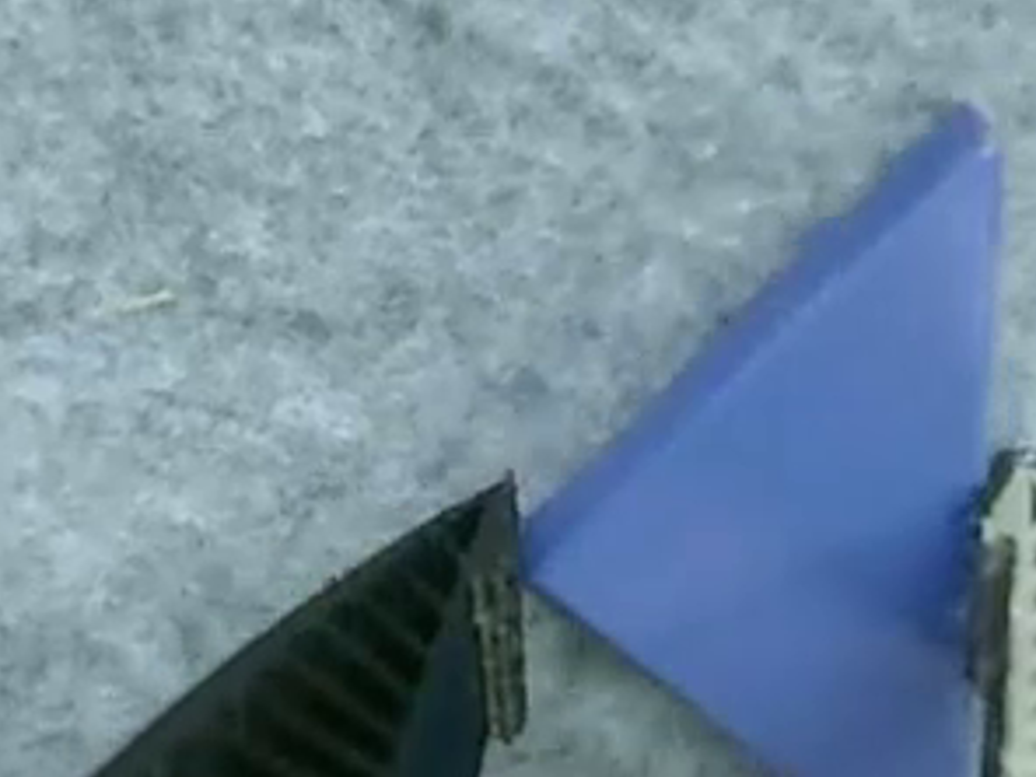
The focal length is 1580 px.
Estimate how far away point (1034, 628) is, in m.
0.10
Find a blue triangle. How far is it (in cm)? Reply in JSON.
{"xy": [768, 544], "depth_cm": 11.7}
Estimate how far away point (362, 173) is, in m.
0.11
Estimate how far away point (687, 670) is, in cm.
12.0
